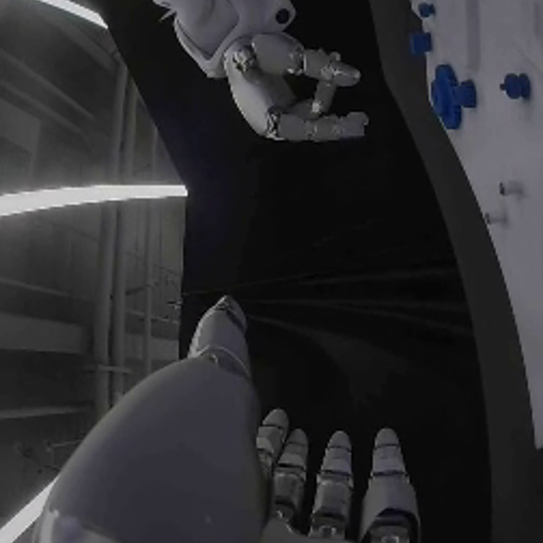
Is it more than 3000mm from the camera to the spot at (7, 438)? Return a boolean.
False
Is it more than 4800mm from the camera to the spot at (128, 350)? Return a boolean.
False
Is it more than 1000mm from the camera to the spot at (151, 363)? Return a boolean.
True
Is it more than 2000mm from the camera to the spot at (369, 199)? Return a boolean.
False
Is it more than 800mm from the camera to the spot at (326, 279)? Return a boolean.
True
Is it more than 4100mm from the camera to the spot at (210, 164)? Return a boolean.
False
